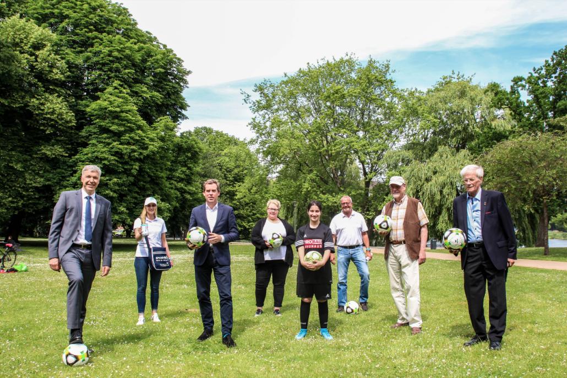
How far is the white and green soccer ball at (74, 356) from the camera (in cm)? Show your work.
Edges: (62, 355), (89, 355)
Physical span ≈ 36.2 cm
Apparent span = 89 − 62 = 27 px
Focal length ≈ 430 px
Distance from the camera = focal length × physical span / apparent span = 430 × 36.2 / 27 = 576.5 cm
